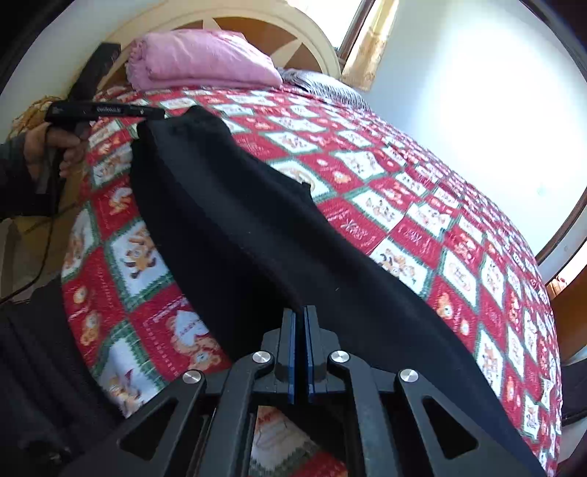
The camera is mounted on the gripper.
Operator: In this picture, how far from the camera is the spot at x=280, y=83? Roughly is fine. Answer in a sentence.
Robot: It's about 731 mm away.
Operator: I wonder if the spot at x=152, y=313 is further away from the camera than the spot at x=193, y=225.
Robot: No
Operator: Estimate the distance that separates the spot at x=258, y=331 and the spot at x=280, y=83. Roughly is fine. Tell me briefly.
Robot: Approximately 948 mm.
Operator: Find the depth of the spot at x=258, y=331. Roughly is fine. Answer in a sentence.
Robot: I'd say 140 mm.
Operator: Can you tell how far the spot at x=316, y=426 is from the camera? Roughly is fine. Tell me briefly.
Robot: Somewhere near 114 mm.
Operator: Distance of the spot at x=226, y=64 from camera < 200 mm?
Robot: No
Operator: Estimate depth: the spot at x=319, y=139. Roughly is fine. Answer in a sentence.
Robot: That's 428 mm.
